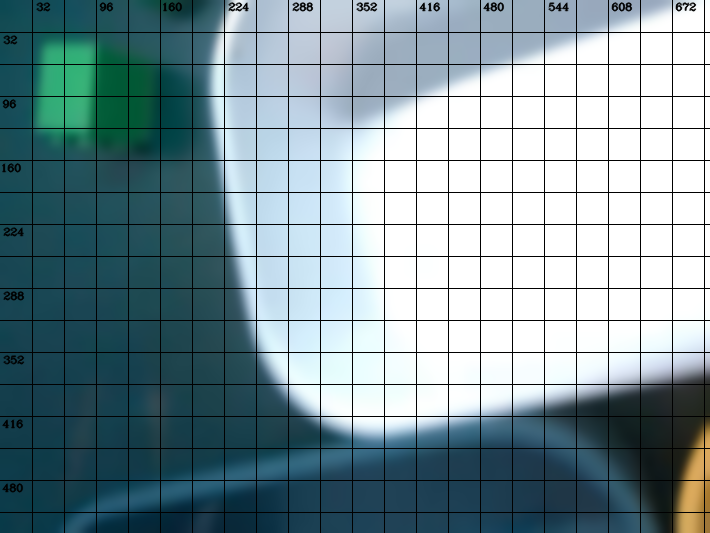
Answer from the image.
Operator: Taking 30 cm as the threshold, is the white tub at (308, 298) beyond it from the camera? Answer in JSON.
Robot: {"value": false}
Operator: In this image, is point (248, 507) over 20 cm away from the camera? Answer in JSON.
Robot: {"value": true}
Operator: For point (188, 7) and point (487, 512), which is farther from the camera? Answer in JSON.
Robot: {"value": "point (188, 7)"}
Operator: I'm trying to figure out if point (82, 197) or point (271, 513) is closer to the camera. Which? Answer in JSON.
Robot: {"value": "point (271, 513)"}
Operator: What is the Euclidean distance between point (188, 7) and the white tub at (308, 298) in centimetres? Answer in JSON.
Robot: {"value_cm": 17.7}
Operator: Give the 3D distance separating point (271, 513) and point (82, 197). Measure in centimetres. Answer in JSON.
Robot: {"value_cm": 18.0}
